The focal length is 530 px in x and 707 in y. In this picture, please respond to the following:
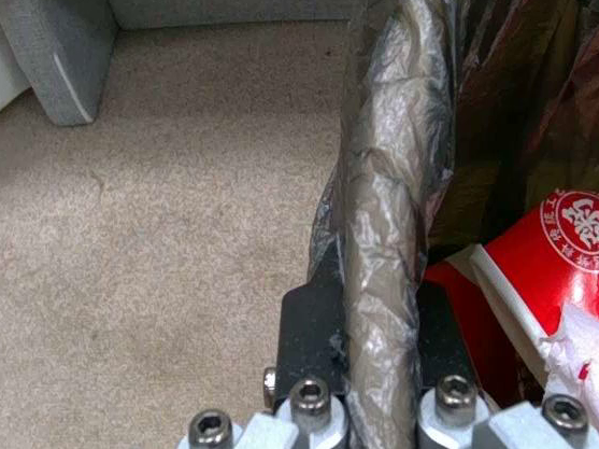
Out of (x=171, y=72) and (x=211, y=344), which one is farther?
(x=171, y=72)

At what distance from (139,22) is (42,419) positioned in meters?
0.425

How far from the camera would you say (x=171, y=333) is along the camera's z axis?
0.515 metres

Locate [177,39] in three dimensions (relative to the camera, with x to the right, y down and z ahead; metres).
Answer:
(-0.167, -0.190, 0.725)

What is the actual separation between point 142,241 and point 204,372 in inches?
5.70

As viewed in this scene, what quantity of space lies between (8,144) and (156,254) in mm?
257

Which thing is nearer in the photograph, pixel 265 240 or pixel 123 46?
pixel 265 240

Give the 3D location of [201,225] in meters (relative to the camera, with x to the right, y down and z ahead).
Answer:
(-0.106, 0.001, 0.573)

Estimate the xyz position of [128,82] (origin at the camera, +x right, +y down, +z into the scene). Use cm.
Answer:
(-22.5, -14.0, 69.6)

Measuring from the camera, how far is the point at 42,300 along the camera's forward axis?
1.807 feet

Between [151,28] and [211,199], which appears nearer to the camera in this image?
[211,199]

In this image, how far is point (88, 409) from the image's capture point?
48.8 cm

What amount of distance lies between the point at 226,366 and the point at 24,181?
327mm

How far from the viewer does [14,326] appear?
0.540 meters

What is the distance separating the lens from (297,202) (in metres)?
0.572

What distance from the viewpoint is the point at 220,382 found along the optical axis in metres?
0.485

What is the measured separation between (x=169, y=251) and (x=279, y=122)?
0.176 m

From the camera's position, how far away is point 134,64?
27.97 inches

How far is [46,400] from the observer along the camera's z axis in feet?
1.633

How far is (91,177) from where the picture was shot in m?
0.625

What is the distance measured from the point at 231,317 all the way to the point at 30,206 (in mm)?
277
